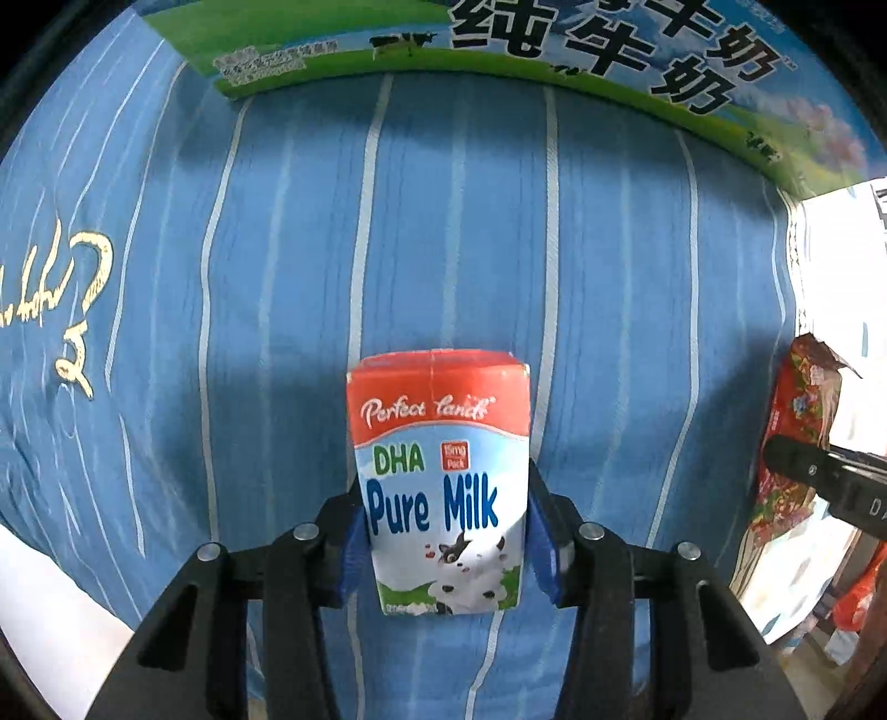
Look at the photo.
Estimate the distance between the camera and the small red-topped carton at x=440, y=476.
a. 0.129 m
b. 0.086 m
b. 0.086 m

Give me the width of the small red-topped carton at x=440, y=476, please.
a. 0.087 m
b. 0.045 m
b. 0.045 m

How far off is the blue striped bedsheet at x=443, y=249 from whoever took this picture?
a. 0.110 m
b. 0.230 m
a. 0.110 m

